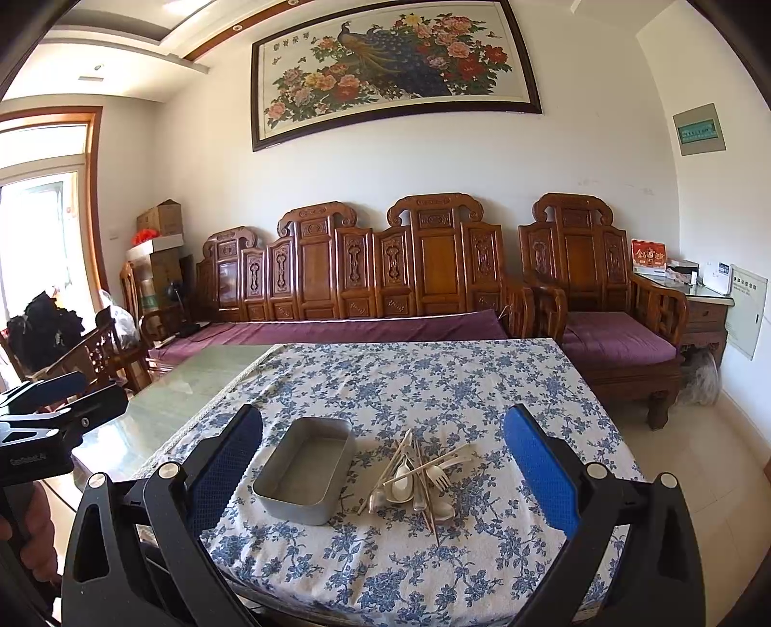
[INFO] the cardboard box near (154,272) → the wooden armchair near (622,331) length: 283.3 cm
